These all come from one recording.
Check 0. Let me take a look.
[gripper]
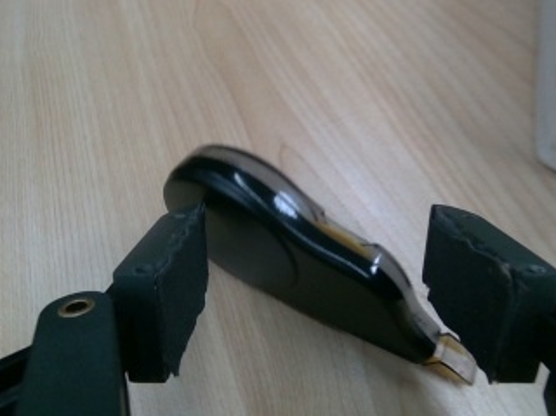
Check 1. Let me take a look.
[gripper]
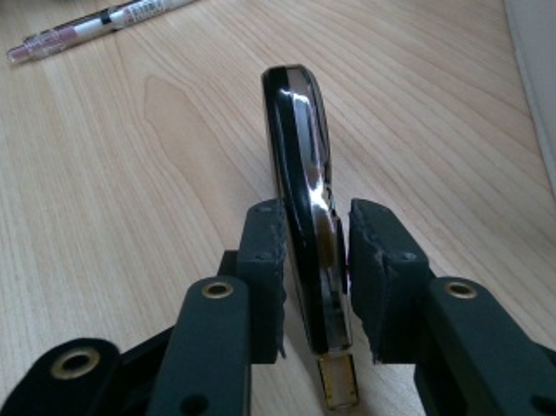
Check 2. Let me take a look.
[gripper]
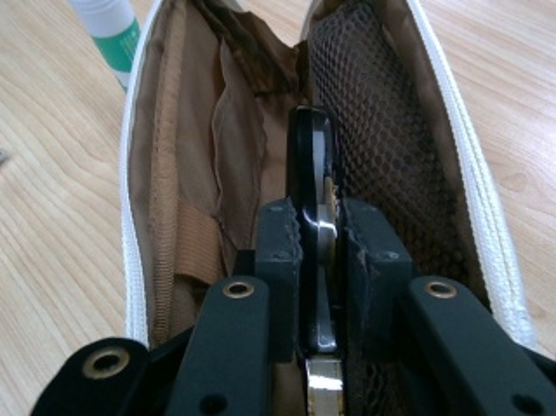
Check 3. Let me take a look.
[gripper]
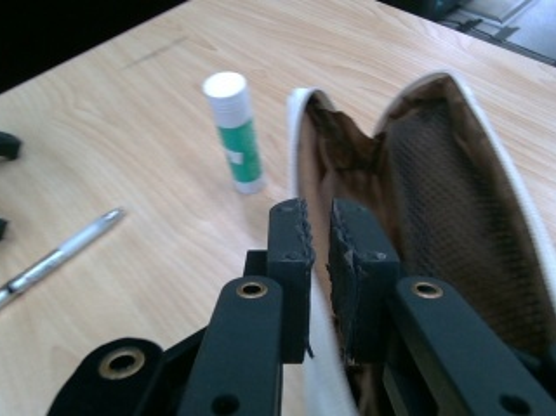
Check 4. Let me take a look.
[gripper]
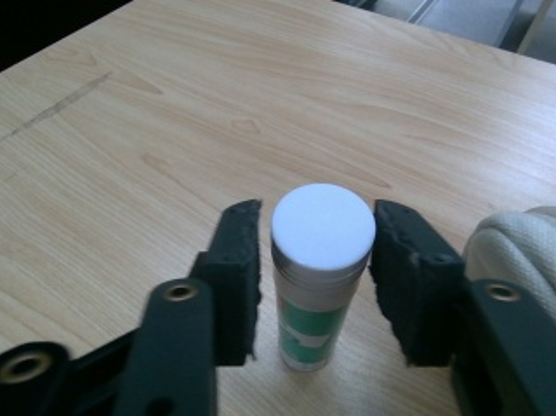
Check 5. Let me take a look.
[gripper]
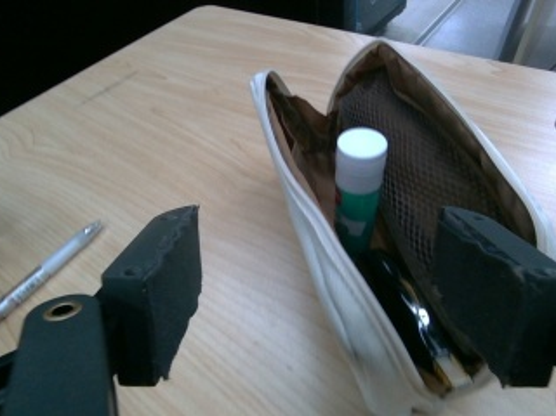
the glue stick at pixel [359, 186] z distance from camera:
19.8 cm
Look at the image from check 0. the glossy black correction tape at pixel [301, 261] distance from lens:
8.3 cm
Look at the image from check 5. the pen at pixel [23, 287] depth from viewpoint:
27.0 cm
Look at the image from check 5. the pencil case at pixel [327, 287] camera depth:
14.1 cm
